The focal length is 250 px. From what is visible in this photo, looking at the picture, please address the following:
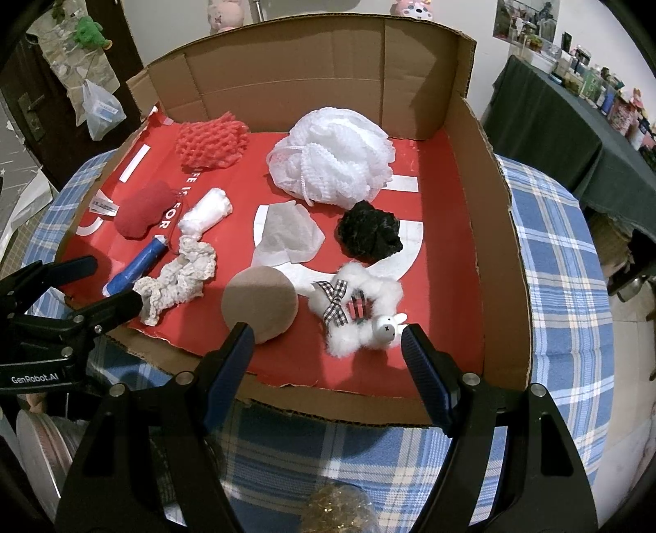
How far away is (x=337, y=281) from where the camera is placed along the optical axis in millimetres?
162

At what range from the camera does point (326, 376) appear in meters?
0.141

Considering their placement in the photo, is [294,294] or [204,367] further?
[294,294]

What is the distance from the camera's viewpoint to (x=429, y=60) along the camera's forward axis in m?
0.162

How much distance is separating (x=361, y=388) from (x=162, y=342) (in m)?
0.136

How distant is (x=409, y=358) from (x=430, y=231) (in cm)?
11.9

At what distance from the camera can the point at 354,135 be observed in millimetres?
157

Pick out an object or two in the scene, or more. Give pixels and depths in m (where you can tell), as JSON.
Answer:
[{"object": "plaid bow", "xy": [334, 301], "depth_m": 0.151}, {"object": "blue plaid tablecloth", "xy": [566, 287]}]

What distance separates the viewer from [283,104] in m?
0.237

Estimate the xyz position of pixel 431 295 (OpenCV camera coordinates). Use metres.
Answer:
(0.072, 0.023, 0.162)

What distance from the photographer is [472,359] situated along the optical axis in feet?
0.389

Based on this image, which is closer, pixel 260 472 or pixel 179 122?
pixel 260 472

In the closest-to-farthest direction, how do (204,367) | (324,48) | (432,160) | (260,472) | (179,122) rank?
(204,367) < (260,472) < (324,48) < (432,160) < (179,122)

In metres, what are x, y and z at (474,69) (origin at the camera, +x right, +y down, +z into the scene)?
(0.626, -0.809, 0.695)

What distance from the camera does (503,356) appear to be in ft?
0.302

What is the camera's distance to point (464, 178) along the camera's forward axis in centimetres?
16.9

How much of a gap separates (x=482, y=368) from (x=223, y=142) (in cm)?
28.1

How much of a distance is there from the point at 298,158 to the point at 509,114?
1026mm
